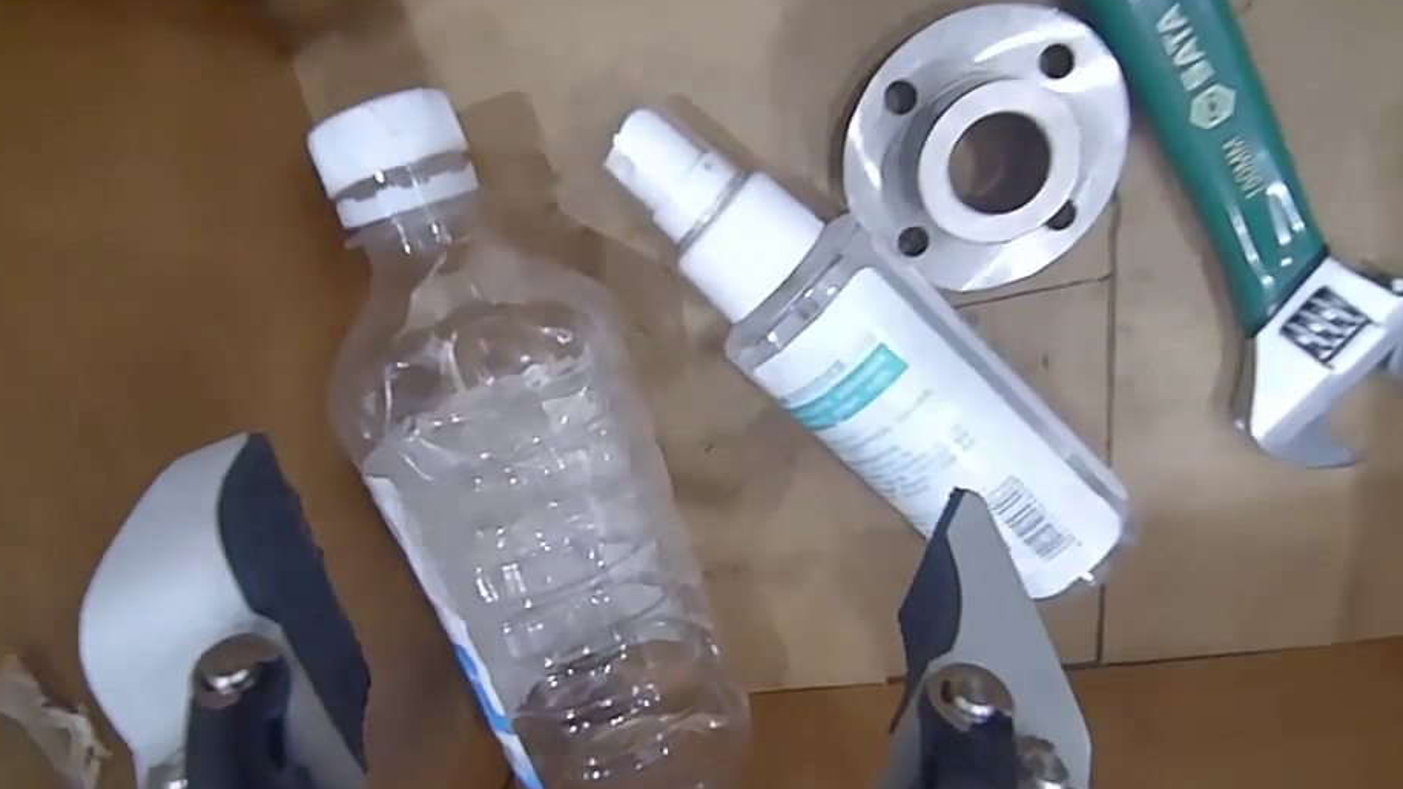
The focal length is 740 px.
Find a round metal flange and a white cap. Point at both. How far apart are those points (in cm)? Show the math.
Round metal flange: at (987, 137), depth ≈ 15.0 cm
White cap: at (359, 143), depth ≈ 13.9 cm
Gap in the image plane ≈ 12.7 cm
Depth gap = 15.0 − 13.9 = 1.1 cm
Distance = √(gap in the image plane² + depth gap²) = √(12.7² + 1.1²) = 12.7 cm
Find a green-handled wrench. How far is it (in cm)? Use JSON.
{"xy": [1322, 323], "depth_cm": 14.8}
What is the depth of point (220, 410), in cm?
14.6
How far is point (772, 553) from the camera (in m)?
0.22
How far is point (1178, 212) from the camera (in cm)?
15.3
